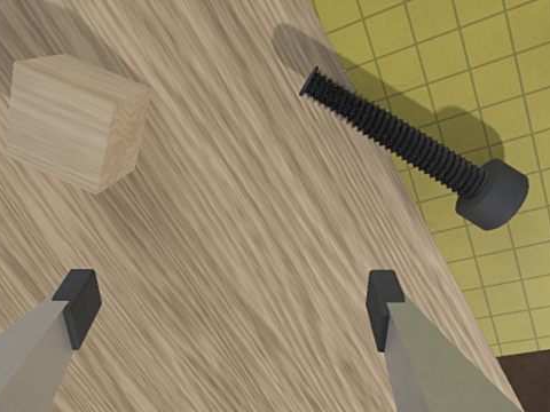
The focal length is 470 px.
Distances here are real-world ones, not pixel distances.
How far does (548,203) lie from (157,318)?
17.6cm

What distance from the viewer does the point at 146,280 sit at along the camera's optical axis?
224 millimetres

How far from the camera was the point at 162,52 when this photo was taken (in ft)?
0.59

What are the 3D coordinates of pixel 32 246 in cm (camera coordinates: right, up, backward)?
(-11.9, -2.0, -23.1)

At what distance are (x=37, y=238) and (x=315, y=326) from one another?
0.14 metres

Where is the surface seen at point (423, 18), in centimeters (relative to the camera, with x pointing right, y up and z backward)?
(4.9, 6.2, -15.9)

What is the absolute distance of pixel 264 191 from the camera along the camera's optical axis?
19.4cm

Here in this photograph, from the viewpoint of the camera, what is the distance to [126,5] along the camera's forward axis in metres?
0.18

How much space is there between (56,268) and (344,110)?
163mm

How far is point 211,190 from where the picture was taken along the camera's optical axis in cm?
19.9

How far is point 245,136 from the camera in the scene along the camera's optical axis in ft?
0.61

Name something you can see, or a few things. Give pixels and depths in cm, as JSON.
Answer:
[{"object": "block", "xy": [76, 120], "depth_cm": 16.5}, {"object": "bolt", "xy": [477, 185], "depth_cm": 15.9}]

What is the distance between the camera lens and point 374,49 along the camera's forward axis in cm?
16.6

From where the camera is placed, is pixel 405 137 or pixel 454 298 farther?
pixel 454 298

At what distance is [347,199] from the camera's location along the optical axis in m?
0.19

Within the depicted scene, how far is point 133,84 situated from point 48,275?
0.373 feet
